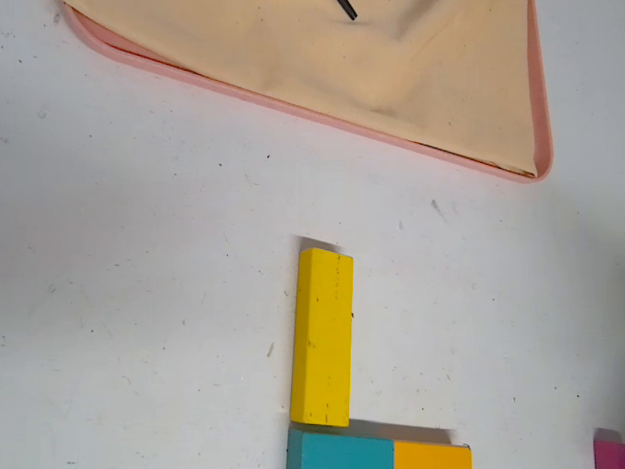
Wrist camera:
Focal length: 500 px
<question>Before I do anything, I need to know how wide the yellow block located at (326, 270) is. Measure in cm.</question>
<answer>Maybe 3.3 centimetres.</answer>
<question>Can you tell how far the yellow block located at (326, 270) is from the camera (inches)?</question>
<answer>Roughly 11.1 inches.</answer>
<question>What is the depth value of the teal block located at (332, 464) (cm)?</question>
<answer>Estimated at 25.8 centimetres.</answer>
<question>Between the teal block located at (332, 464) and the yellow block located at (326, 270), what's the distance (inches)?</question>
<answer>Around 3.8 inches, point to point.</answer>
